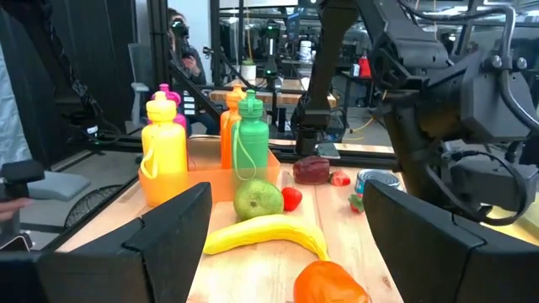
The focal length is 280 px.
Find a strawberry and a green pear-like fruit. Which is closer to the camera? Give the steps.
Strawberry: pixel (292, 196), depth ≈ 49.0 cm
Green pear-like fruit: pixel (258, 201), depth ≈ 42.1 cm
Comparison: 42.1 < 49.0
Closer to the camera: green pear-like fruit
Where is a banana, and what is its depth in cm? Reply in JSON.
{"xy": [263, 228], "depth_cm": 39.4}
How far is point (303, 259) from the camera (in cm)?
37.7
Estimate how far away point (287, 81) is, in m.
2.09
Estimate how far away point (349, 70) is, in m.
3.99
